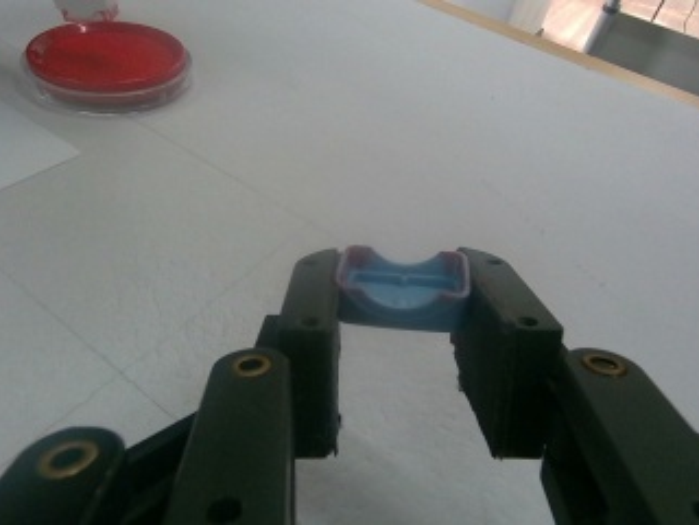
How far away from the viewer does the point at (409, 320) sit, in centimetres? About 8.0 cm.
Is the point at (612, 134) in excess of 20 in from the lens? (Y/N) N.
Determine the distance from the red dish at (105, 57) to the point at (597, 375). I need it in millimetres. About 269 mm.
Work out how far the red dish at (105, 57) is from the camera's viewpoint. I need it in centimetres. About 24.4 cm.
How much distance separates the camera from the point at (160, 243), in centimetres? About 17.9 cm.
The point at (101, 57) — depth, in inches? About 9.6 in.
